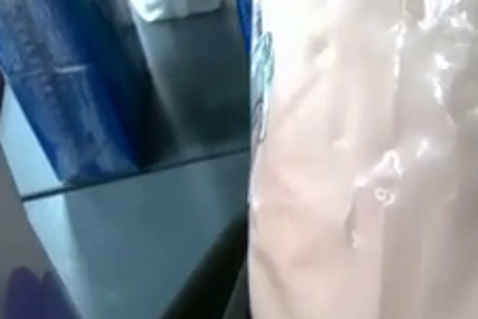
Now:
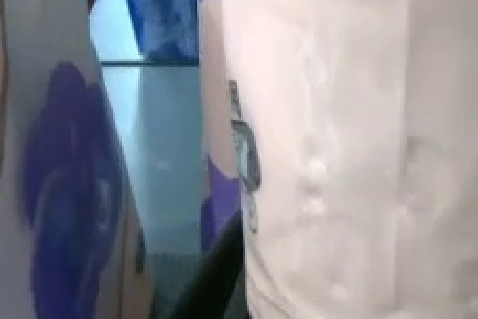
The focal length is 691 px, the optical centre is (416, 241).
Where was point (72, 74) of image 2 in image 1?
[25, 277]
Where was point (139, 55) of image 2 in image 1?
[58, 182]
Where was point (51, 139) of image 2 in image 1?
out of view
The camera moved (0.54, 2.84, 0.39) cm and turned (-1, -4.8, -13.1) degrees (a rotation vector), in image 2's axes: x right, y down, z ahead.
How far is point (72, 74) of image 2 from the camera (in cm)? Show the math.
In image 1: (25, 277)
Lens distortion: small
Corrected for the turn = (25, 277) rotated by (1, 4.8, 13.1) degrees = (101, 184)
Disparity in y = 184 − 74 = 110 px
Pixels from centre = 184 − 241 = -57 px
Depth = (focal length × move down − pixels from centre × move ahead) ÷ disparity = (691 × 2.84 − (-57) × 0.39) ÷ 110 = (1962.44 − (-22.23)) ÷ 110 = 1984.67 ÷ 110 = 18.0 cm
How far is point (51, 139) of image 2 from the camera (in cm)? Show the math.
In image 1: out of view, so can't triangulate
Depth ≈ 16.6 cm
